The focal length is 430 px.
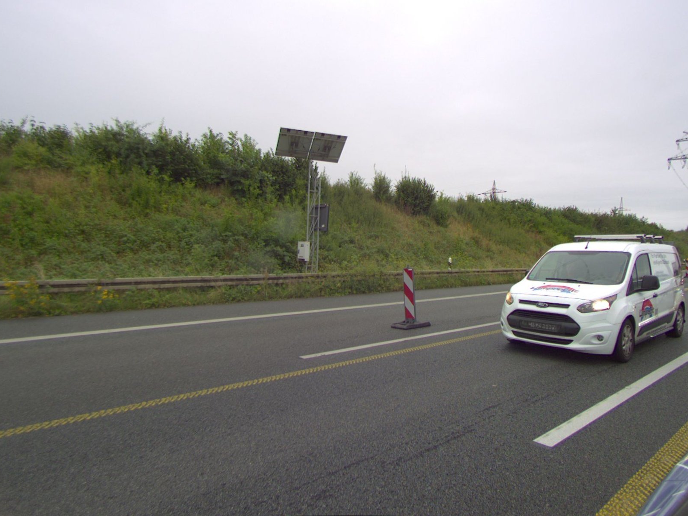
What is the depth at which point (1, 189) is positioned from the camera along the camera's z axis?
16.2m

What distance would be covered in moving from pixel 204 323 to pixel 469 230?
29197mm

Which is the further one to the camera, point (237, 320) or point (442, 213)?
point (442, 213)

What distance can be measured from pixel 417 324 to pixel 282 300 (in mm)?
5482

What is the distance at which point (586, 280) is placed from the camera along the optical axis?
262 inches

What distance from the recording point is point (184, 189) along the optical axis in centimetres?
1846

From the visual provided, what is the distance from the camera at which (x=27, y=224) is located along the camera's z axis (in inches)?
557

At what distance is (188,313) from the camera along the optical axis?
10.2 metres

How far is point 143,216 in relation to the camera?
1806cm

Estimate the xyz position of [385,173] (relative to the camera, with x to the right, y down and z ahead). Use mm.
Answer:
(3183, -6259, 32810)

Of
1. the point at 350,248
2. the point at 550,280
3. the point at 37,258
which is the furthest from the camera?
the point at 350,248

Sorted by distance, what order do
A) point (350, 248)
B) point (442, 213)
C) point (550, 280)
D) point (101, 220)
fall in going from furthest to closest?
point (442, 213)
point (350, 248)
point (101, 220)
point (550, 280)

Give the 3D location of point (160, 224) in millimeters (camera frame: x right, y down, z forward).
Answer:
(-7612, -1342, 17760)

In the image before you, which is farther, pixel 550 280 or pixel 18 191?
pixel 18 191

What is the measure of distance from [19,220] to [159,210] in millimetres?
5648

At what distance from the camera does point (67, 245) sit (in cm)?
1455

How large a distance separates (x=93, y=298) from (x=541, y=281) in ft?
33.6

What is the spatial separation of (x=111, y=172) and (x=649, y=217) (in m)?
83.3

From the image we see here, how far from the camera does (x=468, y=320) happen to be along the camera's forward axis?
9602mm

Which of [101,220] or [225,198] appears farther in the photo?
[225,198]

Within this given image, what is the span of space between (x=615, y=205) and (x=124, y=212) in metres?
73.8

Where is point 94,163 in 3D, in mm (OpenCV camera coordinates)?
(-11205, -4116, 19277)

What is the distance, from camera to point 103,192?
58.9 feet
